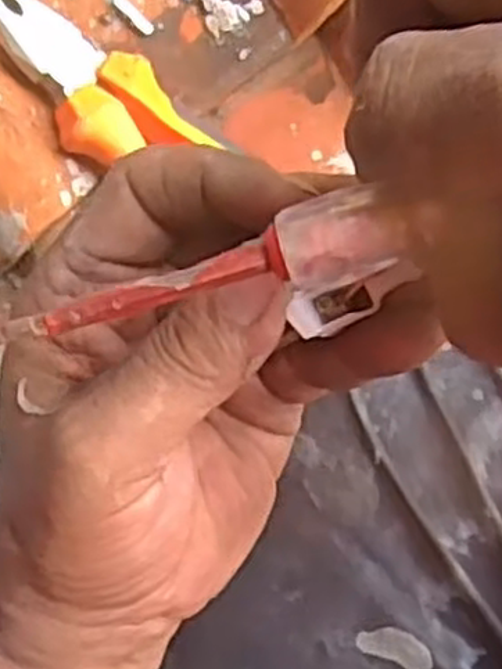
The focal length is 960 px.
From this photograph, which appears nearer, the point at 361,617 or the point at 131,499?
the point at 131,499

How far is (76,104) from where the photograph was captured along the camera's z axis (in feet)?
1.34

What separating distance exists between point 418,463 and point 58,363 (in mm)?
145

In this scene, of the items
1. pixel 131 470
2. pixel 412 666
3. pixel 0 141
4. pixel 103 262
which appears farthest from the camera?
pixel 0 141

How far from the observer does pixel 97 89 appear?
417 mm

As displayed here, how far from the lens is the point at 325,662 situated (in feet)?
1.11

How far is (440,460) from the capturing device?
338 mm

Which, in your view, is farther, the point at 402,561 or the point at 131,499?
the point at 402,561

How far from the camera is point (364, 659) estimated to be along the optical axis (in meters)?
0.34

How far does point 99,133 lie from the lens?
1.334 feet

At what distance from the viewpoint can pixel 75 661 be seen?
0.855ft

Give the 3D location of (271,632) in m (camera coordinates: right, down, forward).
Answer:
(0.007, 0.105, 0.341)

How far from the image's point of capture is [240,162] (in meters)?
0.23

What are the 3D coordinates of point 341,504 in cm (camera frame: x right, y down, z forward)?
(3.1, 6.0, 33.9)

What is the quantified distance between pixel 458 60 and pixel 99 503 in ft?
0.42

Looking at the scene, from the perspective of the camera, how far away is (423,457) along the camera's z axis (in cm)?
33.9

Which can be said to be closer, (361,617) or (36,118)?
(361,617)

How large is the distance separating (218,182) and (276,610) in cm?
17.4

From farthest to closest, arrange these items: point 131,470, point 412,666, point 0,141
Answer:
point 0,141
point 412,666
point 131,470

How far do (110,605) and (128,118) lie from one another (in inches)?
9.25

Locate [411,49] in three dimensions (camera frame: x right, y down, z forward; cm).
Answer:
(2.7, -4.9, 16.5)

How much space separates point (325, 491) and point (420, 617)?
0.05m

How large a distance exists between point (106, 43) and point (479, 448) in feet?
0.82
